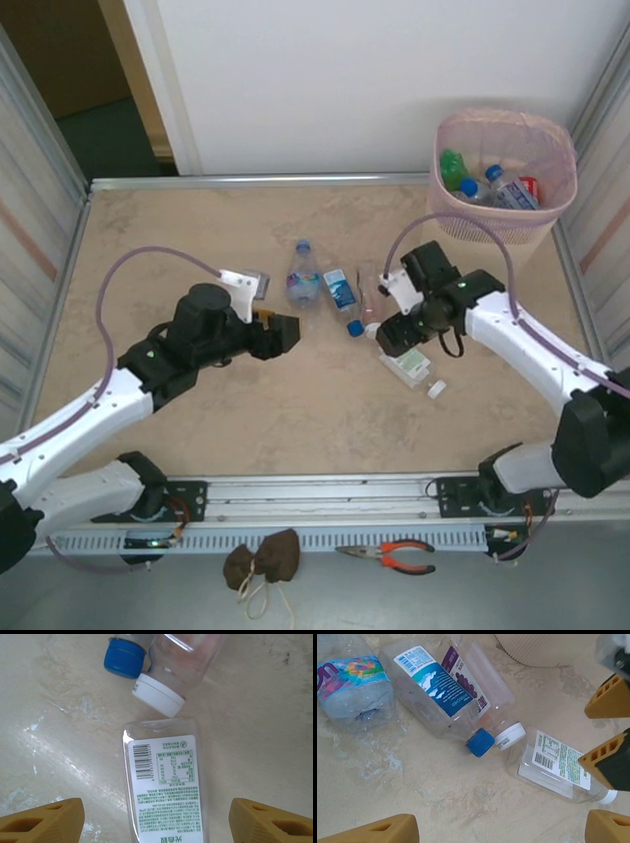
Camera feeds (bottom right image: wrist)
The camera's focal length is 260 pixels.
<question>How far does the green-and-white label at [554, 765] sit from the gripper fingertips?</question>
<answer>0.254 m</answer>
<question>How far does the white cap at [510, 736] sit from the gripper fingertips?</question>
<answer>0.224 m</answer>
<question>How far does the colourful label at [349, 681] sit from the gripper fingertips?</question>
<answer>0.224 m</answer>
